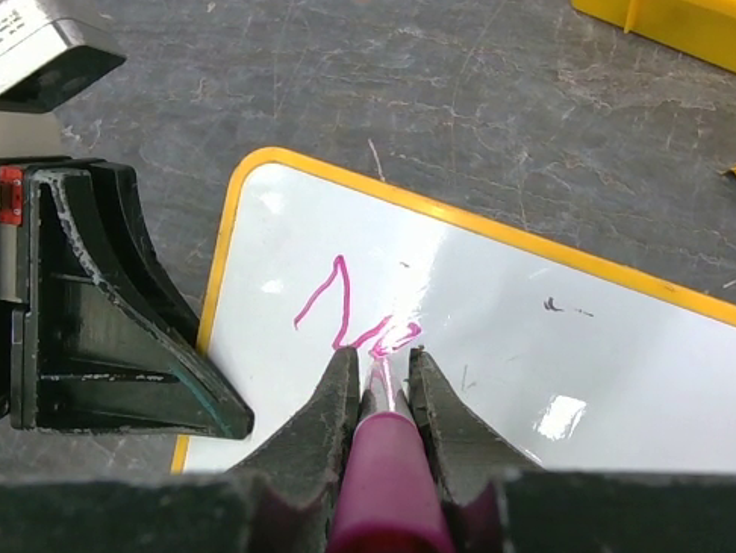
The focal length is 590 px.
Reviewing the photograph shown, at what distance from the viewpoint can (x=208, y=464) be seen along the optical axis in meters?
0.26

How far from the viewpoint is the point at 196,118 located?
0.44m

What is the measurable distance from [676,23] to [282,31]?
0.28 metres

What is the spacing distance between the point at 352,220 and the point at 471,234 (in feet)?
0.14

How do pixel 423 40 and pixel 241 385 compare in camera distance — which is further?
pixel 423 40

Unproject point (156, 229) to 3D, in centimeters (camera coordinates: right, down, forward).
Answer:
(-14.3, -3.2, 41.0)

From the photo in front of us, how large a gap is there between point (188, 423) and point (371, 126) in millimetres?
238

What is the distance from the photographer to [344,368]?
13.4cm

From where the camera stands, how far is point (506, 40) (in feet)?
1.33

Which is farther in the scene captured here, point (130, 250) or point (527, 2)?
point (527, 2)

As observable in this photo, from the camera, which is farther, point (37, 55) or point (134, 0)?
point (134, 0)

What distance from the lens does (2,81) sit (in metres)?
0.20

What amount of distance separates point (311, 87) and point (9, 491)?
0.42m

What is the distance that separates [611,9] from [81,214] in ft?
1.11

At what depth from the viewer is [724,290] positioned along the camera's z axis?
0.31m

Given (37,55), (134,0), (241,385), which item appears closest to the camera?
(37,55)

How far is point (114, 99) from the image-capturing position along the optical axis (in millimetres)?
472

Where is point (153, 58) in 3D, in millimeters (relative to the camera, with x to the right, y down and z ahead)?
(-169, -172, 480)

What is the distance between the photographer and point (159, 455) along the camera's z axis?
1.125 feet

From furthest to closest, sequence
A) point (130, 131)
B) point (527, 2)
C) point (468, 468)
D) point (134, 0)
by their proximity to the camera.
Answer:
point (134, 0) → point (130, 131) → point (527, 2) → point (468, 468)

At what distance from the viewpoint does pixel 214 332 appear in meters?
0.25

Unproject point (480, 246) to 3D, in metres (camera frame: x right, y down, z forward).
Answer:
(0.038, -0.010, 0.196)

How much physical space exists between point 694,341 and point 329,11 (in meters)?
0.38
